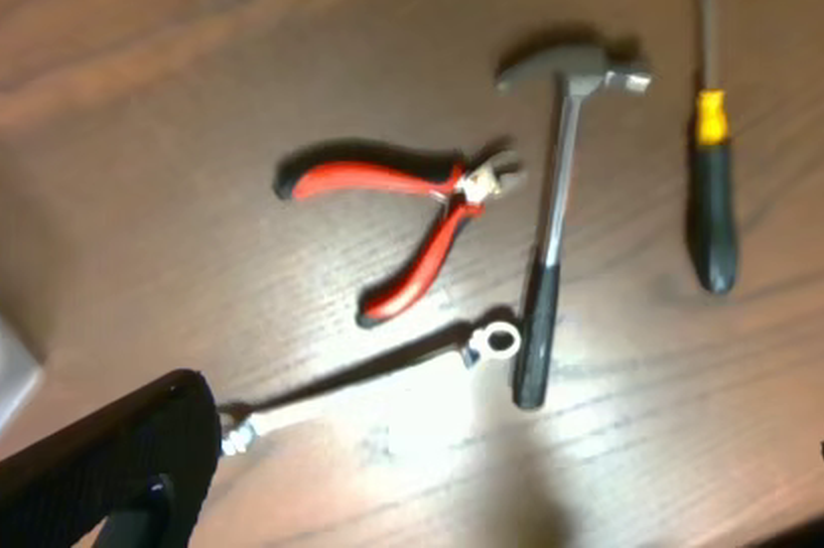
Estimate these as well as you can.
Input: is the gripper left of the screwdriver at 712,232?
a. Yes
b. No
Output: a
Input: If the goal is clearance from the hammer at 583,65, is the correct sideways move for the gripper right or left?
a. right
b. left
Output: b
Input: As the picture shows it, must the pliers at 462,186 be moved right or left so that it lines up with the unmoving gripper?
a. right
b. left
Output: a
